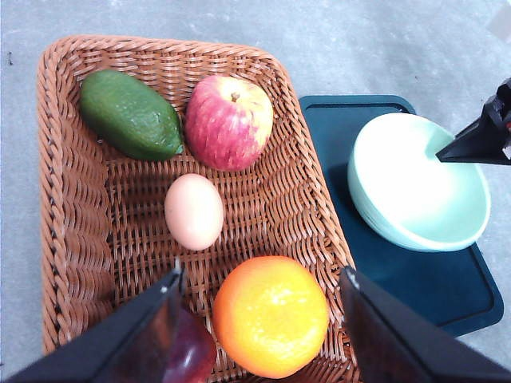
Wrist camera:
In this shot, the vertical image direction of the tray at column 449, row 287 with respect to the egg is down.
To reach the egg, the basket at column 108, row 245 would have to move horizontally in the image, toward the right.
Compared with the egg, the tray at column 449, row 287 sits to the right in the photo.
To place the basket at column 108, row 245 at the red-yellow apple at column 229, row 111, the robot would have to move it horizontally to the right in the image.
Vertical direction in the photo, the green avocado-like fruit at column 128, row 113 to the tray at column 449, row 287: down.
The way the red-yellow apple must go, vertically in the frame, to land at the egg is down.
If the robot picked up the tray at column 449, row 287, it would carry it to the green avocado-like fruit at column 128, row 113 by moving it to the left in the frame.
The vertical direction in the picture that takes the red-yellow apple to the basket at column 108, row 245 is down.
